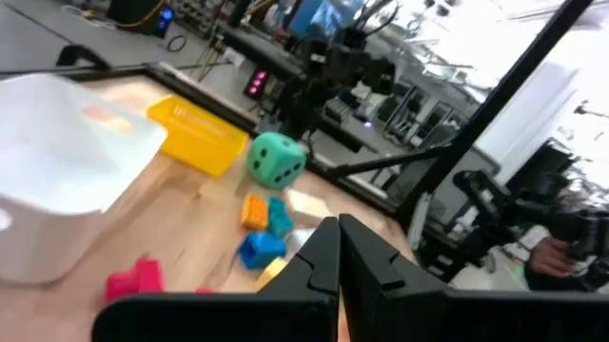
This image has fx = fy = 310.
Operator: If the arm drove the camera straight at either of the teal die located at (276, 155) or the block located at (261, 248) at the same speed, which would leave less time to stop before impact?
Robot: The block
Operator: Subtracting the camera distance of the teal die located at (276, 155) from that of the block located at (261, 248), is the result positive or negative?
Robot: Negative
